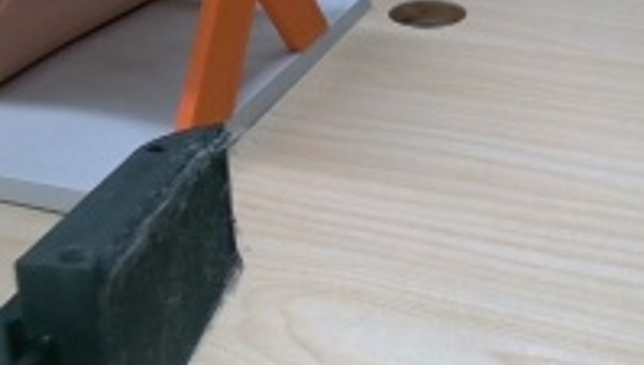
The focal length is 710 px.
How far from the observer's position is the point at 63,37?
398mm

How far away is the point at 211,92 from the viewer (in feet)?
0.953

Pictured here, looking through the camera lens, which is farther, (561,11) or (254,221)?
(561,11)

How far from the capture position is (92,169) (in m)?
0.289

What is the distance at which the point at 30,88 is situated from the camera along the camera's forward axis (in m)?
0.361

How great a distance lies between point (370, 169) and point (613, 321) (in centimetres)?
11.7

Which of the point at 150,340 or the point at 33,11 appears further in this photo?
the point at 33,11

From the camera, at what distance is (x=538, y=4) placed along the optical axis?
433mm

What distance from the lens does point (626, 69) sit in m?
0.350

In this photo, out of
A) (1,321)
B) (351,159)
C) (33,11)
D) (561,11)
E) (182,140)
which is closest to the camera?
(1,321)

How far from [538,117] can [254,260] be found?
14.9cm

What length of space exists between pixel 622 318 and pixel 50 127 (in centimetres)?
24.7

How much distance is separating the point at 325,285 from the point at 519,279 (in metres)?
0.064

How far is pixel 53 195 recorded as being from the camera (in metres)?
0.283

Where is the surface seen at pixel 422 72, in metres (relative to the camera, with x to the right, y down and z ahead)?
(0.053, -0.058, 0.363)

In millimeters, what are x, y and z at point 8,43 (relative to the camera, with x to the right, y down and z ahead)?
(-153, -70, 366)

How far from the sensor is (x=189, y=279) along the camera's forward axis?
0.086m

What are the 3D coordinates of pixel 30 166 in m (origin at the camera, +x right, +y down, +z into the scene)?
(-0.113, -0.007, 0.295)

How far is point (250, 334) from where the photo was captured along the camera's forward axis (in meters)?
0.224

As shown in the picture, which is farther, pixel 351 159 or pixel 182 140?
pixel 351 159

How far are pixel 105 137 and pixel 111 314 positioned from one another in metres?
0.252

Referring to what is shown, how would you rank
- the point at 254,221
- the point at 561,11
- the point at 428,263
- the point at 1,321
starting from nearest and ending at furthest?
the point at 1,321, the point at 428,263, the point at 254,221, the point at 561,11

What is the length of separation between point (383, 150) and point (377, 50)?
0.344 feet
